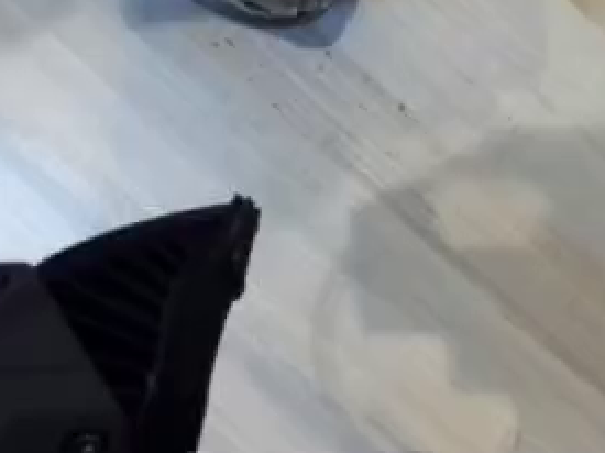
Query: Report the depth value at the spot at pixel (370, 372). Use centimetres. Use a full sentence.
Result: In this image, the depth of the spot at pixel (370, 372) is roughly 41.8cm.
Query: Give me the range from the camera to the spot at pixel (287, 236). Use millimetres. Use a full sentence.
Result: The spot at pixel (287, 236) is at a depth of 419mm.
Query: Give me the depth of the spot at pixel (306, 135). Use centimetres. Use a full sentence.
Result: The spot at pixel (306, 135) appears at a camera distance of 41.1cm.
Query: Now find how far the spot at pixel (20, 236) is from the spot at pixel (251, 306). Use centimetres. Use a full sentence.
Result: Between the spot at pixel (251, 306) and the spot at pixel (20, 236), the distance is 12.7cm.
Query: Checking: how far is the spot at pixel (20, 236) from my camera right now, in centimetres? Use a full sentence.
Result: The spot at pixel (20, 236) sits 44.9cm from the camera.
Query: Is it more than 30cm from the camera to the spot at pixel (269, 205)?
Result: Yes.
